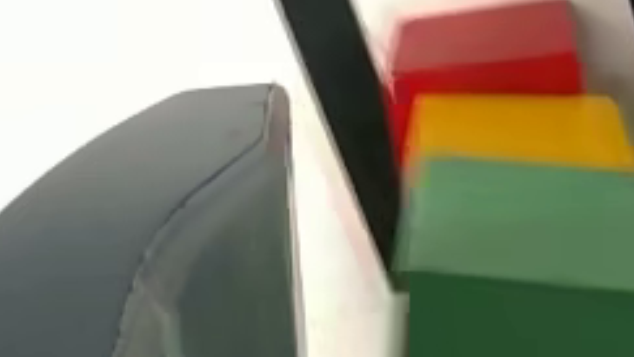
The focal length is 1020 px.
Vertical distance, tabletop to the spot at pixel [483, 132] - 60 mm.
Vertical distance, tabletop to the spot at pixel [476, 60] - 38 mm.
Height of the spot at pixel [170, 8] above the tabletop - 0 mm.
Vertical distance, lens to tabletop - 244 mm.
